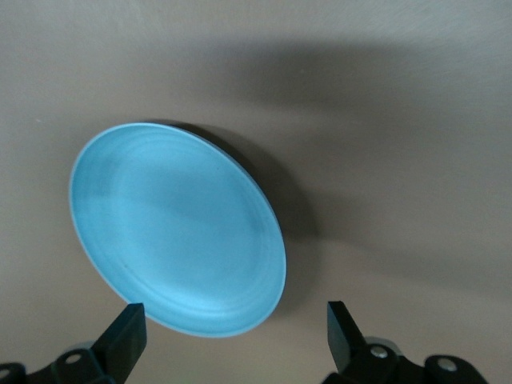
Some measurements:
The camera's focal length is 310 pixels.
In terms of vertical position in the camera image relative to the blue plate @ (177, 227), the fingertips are further down.
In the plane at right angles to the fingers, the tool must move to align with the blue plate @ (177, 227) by 0.06 m left and 0.02 m up.
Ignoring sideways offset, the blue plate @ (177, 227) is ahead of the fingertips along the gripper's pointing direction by 0.11 m.
